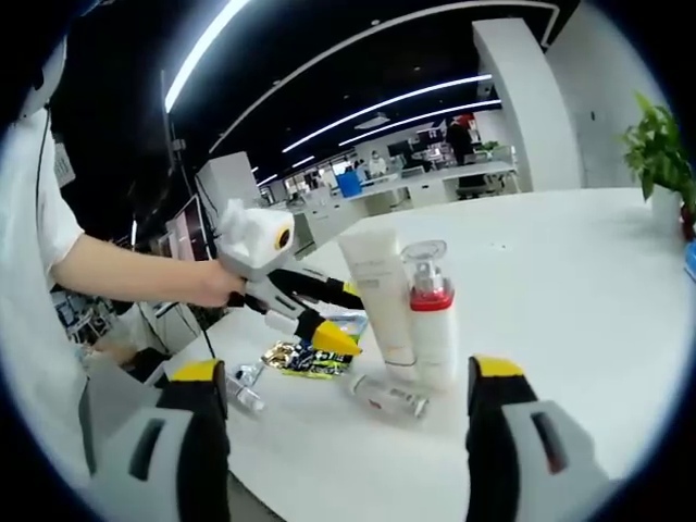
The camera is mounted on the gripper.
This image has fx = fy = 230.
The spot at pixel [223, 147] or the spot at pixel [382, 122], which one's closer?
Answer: the spot at pixel [223, 147]
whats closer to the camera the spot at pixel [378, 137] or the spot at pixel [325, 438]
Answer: the spot at pixel [325, 438]
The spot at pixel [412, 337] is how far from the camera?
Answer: 0.7 ft
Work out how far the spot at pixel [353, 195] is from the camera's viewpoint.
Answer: 9.7 ft
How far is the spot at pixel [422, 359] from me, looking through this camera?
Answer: 0.7 ft
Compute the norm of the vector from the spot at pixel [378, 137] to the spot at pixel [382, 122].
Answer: 1.3 ft
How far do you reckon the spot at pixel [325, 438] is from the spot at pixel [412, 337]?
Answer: 0.5 ft
